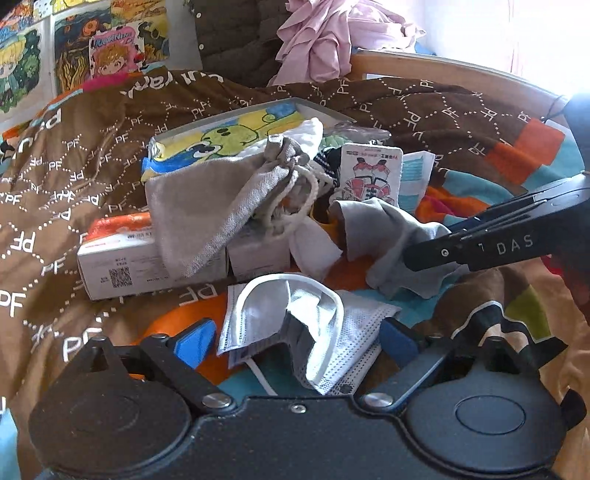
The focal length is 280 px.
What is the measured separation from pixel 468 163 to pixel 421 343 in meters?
0.339

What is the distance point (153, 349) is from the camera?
0.082 m

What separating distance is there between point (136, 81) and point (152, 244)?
70.8 centimetres

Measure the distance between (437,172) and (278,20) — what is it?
721mm

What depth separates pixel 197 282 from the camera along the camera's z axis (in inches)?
8.79

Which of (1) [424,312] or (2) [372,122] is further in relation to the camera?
(2) [372,122]

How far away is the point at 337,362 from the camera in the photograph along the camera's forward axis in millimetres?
135

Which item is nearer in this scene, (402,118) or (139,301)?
(139,301)

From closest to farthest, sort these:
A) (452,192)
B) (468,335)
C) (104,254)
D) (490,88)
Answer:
(468,335)
(104,254)
(452,192)
(490,88)

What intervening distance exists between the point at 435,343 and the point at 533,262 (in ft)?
0.689

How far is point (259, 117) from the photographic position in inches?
22.69

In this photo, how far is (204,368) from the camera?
13.6cm

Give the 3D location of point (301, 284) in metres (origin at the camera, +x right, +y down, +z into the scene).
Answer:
(0.001, 0.016, 0.148)

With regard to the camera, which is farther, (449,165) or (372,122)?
(372,122)

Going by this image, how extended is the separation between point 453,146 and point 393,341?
0.362m

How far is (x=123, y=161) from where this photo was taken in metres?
0.457

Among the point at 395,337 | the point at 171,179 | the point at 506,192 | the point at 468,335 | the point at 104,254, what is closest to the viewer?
the point at 395,337

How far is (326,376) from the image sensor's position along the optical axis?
0.126m

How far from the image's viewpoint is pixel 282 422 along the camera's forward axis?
0.174 ft

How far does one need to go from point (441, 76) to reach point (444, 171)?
344 millimetres

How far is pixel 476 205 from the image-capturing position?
26.9cm

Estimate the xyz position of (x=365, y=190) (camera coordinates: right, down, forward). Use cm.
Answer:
(5.8, -5.6, 23.4)

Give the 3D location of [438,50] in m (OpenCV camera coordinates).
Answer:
(1.455, -2.132, 2.000)
